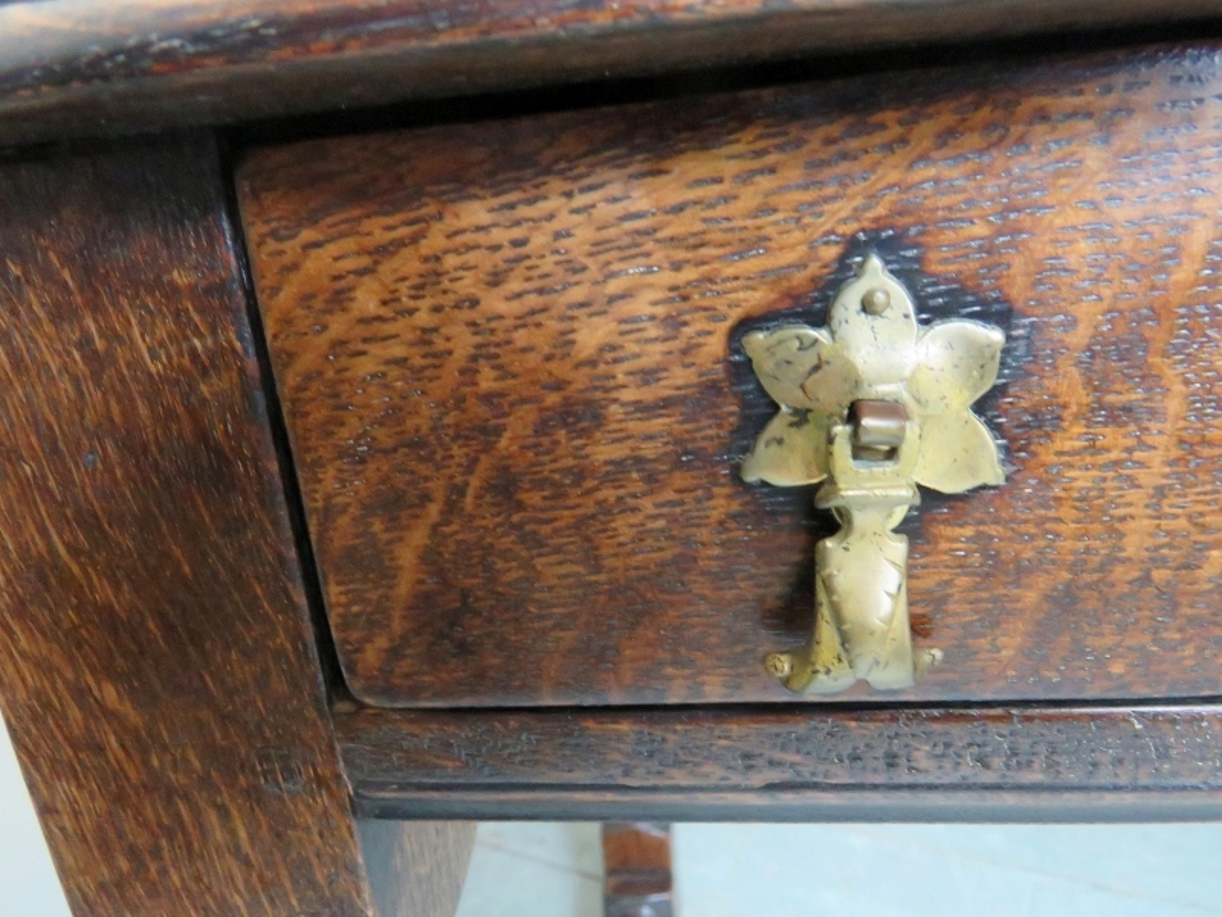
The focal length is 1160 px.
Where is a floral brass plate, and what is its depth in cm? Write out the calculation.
Position in the image: (871, 460)
Opposite edges: (846, 686), (883, 265)
Size in the image = √((883 − 846)² + (686 − 265)²) = 423 px
Real size ≈ 6.8 cm
Depth = focal length × real size ÷ size in the image = 1160 × 6.8 ÷ 423 = 18.6 cm
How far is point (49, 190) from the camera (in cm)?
18.9
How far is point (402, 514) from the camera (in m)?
0.20
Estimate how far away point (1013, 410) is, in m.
0.19
